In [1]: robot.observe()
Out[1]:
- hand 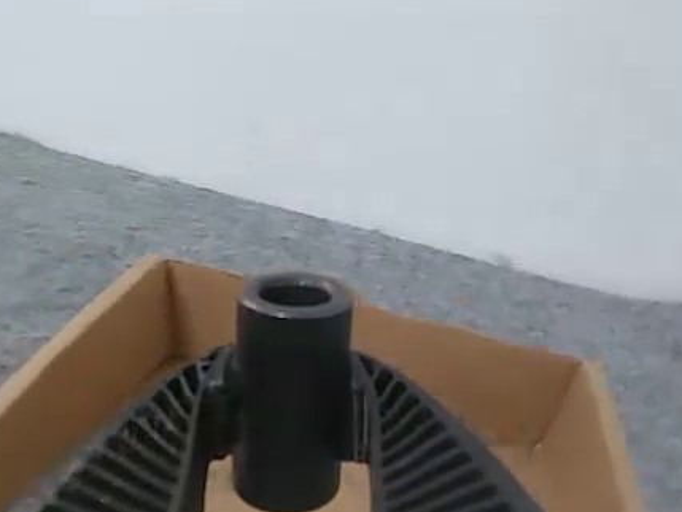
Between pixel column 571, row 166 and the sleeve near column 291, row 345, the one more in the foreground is the sleeve near column 291, row 345.
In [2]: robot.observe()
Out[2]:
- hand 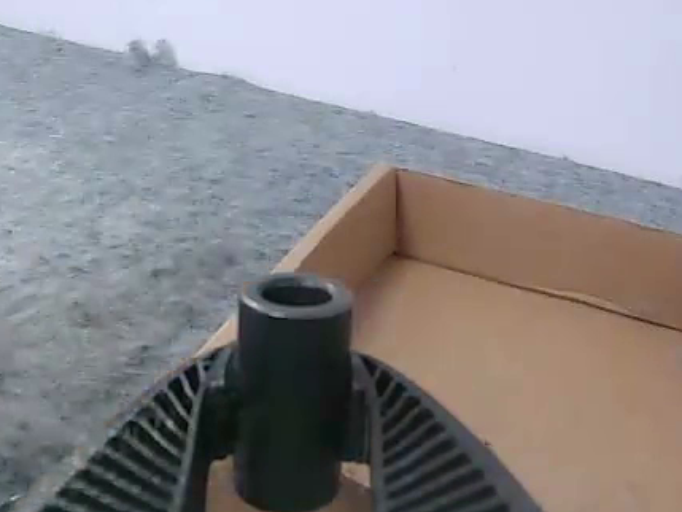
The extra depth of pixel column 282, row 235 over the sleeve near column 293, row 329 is 8.9 inches.
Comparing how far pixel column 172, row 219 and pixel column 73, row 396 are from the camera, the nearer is pixel column 73, row 396.
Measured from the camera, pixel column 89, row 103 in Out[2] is 17.5 inches away.
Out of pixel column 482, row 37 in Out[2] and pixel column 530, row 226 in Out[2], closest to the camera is pixel column 530, row 226 in Out[2].
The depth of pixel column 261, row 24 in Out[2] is 18.8 inches.
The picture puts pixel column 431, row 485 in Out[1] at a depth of 3.6 inches.
